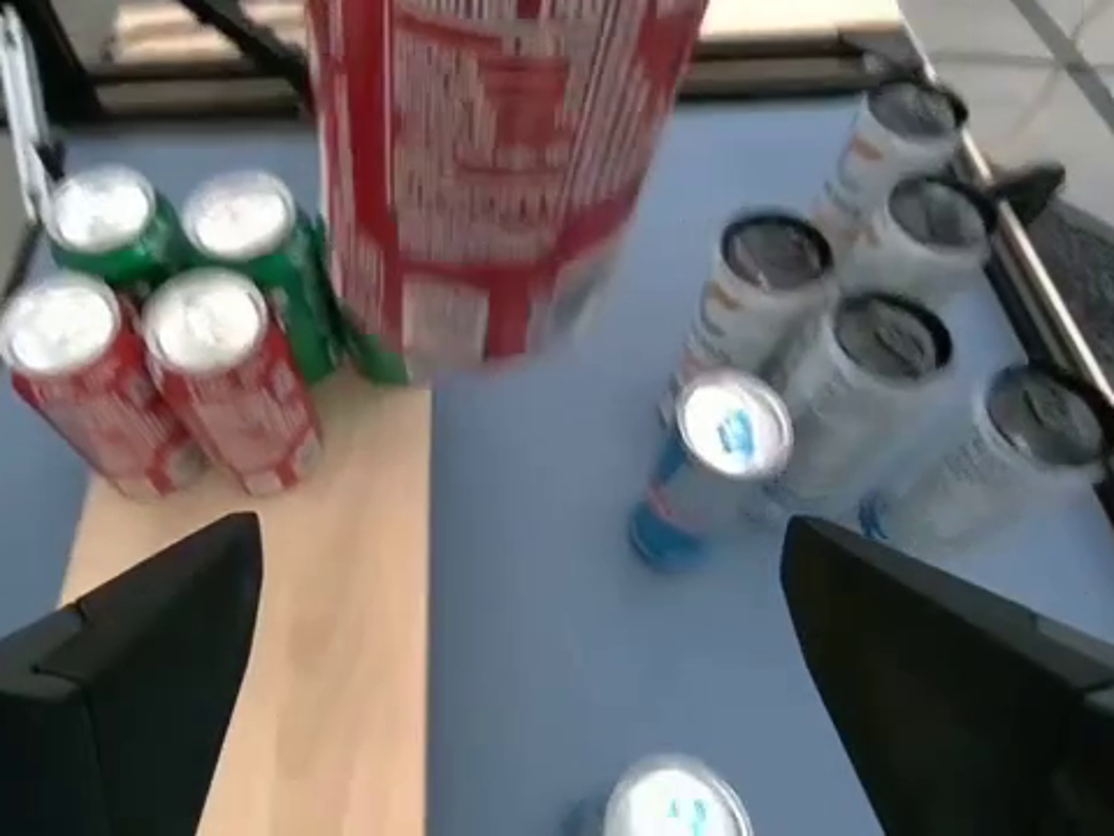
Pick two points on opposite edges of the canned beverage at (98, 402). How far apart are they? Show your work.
Real size ≈ 12.3 cm
Opposite edges: (37, 283), (147, 496)
Size in pixels = √((147 − 37)² + (496 − 283)²) = 240 px
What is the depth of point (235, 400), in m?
0.334
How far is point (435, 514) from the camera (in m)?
0.472
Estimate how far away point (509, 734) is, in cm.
40.4
